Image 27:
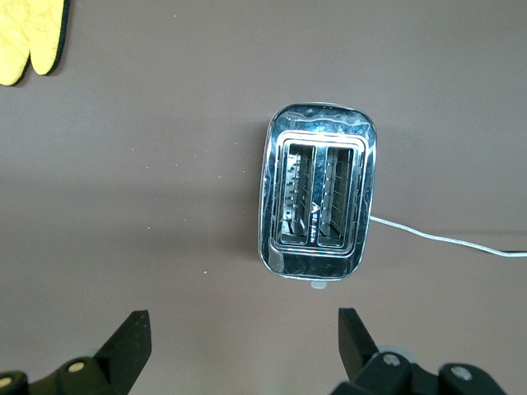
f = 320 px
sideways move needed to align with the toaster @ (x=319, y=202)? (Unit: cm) right: 8.8
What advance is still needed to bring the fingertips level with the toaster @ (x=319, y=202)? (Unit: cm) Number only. 27.7
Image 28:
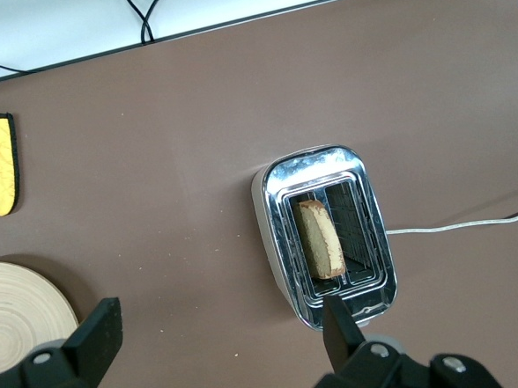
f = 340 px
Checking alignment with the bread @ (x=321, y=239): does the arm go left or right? right
